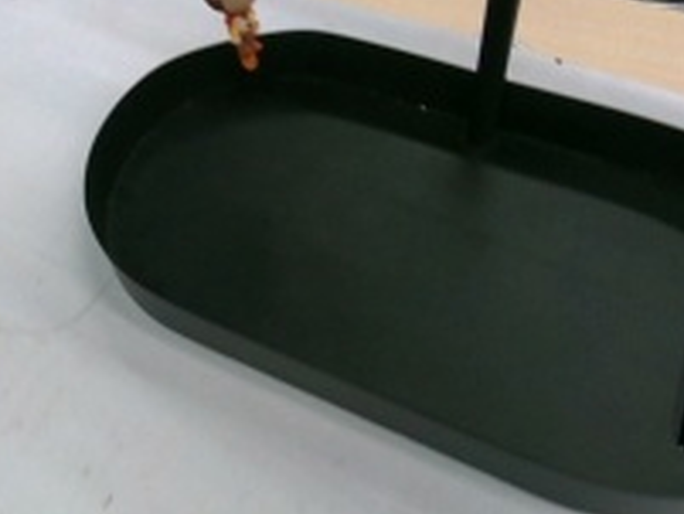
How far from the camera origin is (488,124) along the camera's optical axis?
333mm

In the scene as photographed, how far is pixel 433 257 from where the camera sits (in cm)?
31.2

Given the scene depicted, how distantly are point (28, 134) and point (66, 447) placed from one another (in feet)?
0.553

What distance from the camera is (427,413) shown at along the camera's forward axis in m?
0.251

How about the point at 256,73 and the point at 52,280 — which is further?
the point at 256,73

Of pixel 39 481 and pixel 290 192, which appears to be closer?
pixel 39 481

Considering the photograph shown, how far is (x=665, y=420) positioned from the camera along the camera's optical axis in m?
0.274

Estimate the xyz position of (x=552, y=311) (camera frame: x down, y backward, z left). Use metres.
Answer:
(0.021, -0.297, -0.080)

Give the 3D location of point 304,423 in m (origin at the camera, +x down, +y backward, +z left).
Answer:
(0.062, -0.274, 0.014)

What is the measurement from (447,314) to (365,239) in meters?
0.048

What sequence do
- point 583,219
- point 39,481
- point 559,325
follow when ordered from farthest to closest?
point 583,219 → point 559,325 → point 39,481

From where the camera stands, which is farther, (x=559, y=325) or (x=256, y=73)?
(x=256, y=73)

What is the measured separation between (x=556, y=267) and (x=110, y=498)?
194mm

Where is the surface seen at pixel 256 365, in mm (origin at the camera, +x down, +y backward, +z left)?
(42, -282, 33)

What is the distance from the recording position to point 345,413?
0.276 meters

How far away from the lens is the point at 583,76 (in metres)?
0.374

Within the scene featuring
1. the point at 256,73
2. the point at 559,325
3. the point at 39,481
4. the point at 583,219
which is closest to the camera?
the point at 39,481

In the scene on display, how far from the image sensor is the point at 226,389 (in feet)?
0.923

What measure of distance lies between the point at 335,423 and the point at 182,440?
5.7 cm

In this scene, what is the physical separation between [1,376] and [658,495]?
0.238 metres

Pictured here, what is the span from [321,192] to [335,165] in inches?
0.63

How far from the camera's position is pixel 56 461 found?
0.870 feet

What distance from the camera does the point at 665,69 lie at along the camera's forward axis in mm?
391
